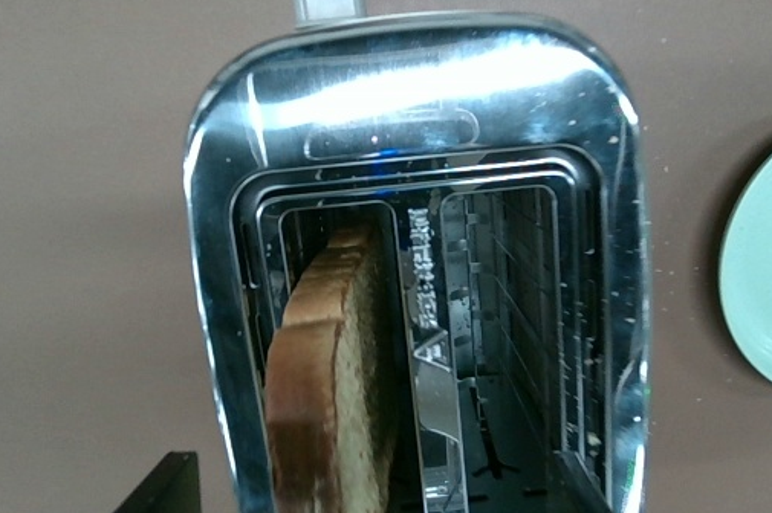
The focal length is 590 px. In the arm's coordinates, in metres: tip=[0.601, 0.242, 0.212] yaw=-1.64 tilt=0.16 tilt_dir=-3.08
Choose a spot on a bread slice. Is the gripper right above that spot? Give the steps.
Bread slice: pixel (332, 420)
Spot straight below the gripper: (381, 373)
Error right in the image ≈ -0.011 m
Error up in the image ≈ 0.015 m, after correcting for the viewing angle (in raw pixels, the point is below the landing spot)
Image right, in the arm's axes = (cos(yaw), sin(yaw)) = (cos(-1.64), sin(-1.64)) = (-0.069, -0.998)
Image up, in the arm's axes = (-sin(yaw), cos(yaw)) = (0.998, -0.069)
Move = error right × image right + error up × image up = -0.011 × (-0.069, -0.998) + 0.015 × (0.998, -0.069) = (0.016, 0.010) m
New position = tip + move = (0.601, 0.242) + (0.016, 0.010) = (0.617, 0.252) m
Distance to move = √(0.016² + 0.010²) = 0.019 m
Lined up (within 0.02 m)? 0.019 < 0.02, so yes
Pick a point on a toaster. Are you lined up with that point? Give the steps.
Toaster: pixel (477, 133)
Spot straight below the gripper: (381, 373)
Error right in the image ≈ 0.032 m
Error up in the image ≈ 0.087 m
Image right, in the arm's axes = (cos(yaw), sin(yaw)) = (cos(-1.64), sin(-1.64)) = (-0.069, -0.998)
Image up, in the arm's axes = (-sin(yaw), cos(yaw)) = (0.998, -0.069)
Move = error right × image right + error up × image up = 0.032 × (-0.069, -0.998) + 0.087 × (0.998, -0.069) = (0.085, -0.038) m
New position = tip + move = (0.601, 0.242) + (0.085, -0.038) = (0.686, 0.204) m
Distance to move = √(0.085² + (-0.038)²) = 0.093 m
Lined up (within 0.02 m)? 0.093 ≥ 0.02, so no
